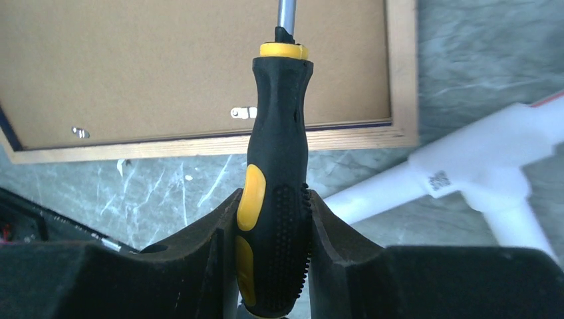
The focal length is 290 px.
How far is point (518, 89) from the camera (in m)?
0.170
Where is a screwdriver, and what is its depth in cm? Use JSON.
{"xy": [273, 237], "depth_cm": 10.5}
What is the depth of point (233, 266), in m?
0.108
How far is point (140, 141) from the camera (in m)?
0.264
